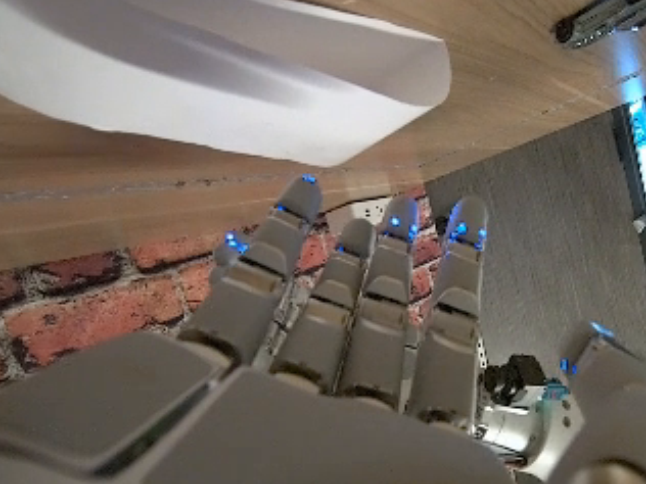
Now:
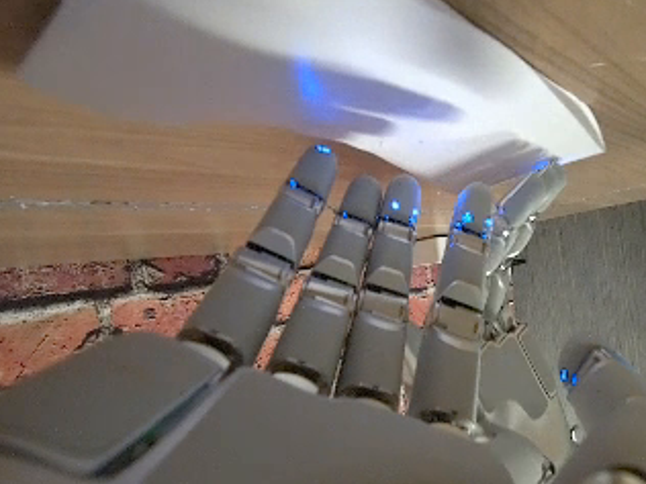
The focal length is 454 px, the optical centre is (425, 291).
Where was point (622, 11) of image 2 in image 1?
out of view
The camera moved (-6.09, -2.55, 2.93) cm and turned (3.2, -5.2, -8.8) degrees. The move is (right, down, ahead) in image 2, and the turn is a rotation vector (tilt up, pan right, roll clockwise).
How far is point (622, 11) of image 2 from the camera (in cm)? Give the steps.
Same point in image 1: out of view, so can't triangulate
Estimated depth ≈ 12.9 cm
